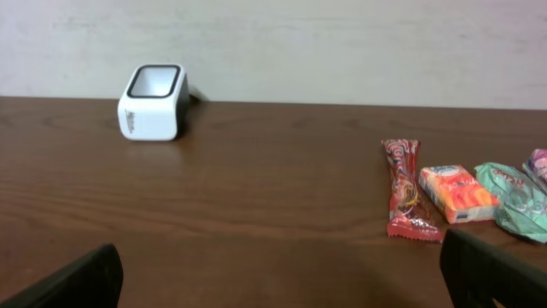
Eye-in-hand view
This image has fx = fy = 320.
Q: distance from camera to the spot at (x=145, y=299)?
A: around 0.263 m
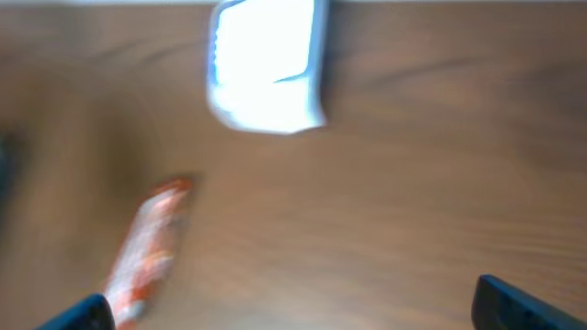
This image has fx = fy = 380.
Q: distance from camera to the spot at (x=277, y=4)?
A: around 0.352 m
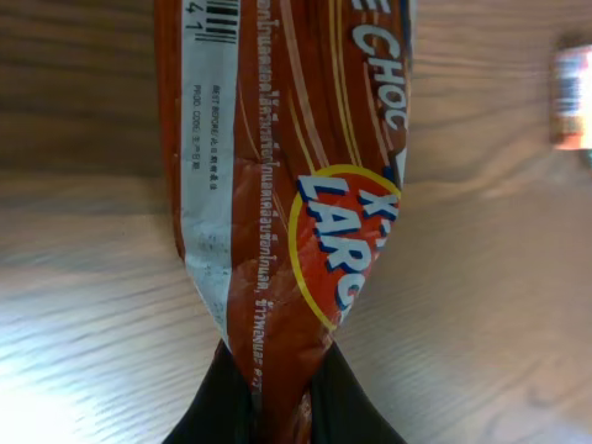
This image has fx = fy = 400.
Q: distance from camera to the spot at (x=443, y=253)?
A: around 0.274 m
